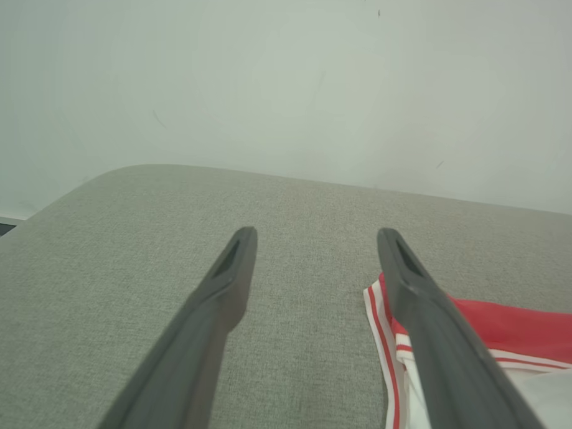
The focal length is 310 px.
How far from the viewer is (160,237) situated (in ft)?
1.00

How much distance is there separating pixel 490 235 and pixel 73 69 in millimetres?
765

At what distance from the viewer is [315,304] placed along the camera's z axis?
0.23 metres

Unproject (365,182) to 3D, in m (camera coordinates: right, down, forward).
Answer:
(0.171, -0.069, 0.645)

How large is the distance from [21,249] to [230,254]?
30.9 centimetres

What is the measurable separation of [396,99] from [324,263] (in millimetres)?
423

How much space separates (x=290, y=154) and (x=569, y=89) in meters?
0.54

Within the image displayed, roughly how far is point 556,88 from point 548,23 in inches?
4.49

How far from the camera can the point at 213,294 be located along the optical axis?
0.08 metres

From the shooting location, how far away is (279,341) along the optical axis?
0.684 ft

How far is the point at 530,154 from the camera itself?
22.71 inches

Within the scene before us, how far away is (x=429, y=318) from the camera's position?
69mm

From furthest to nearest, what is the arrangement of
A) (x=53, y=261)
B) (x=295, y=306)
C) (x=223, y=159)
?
(x=223, y=159) > (x=53, y=261) > (x=295, y=306)

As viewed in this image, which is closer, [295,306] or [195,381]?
[195,381]

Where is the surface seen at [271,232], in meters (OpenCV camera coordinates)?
(-0.014, 0.019, 0.315)

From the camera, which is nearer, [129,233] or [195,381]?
[195,381]

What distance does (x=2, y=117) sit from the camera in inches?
26.13

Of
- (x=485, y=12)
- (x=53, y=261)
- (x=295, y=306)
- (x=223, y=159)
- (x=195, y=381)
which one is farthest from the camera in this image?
(x=223, y=159)

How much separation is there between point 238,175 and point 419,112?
1.211ft

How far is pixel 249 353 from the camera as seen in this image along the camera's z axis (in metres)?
0.20

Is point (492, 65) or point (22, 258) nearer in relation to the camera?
point (22, 258)

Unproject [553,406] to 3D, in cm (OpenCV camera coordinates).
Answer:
(15.7, 11.3, 15.5)

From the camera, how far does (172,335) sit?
68 mm
